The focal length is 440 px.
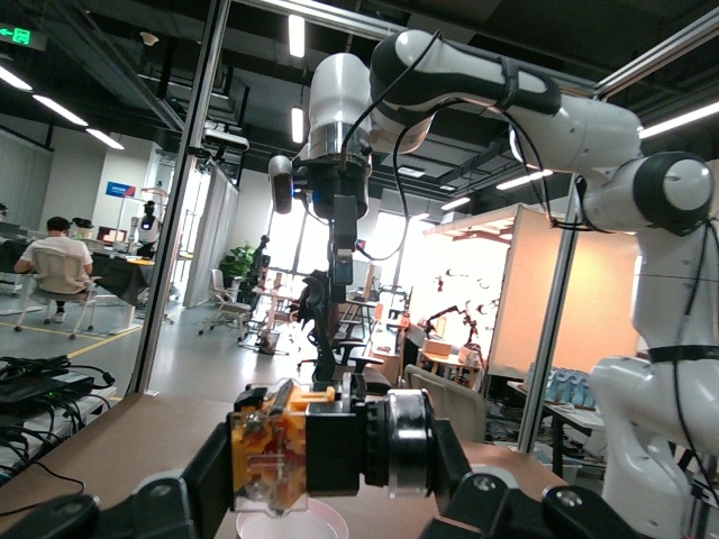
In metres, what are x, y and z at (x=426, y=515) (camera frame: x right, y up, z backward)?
(0.127, -0.488, -0.872)

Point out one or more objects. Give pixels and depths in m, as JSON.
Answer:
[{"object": "switch", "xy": [294, 446], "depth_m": 0.137}]

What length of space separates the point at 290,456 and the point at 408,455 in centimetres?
3.7

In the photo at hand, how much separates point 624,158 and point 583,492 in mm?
711

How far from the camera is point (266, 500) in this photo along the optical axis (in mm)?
137

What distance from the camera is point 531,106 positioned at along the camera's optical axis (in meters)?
0.593

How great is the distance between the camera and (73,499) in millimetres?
106

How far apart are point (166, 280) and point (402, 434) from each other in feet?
3.923

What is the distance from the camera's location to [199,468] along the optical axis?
124 mm

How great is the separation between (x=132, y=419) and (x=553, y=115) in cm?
109.0

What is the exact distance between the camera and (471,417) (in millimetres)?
1688

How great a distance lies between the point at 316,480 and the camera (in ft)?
0.451

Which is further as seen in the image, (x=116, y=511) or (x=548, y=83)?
(x=548, y=83)

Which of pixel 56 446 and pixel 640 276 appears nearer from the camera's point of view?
pixel 640 276

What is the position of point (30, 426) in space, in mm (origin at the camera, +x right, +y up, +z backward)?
(-672, -307, -873)

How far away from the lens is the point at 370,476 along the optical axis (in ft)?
0.463

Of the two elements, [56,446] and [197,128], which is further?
[197,128]

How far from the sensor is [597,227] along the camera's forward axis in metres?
0.748
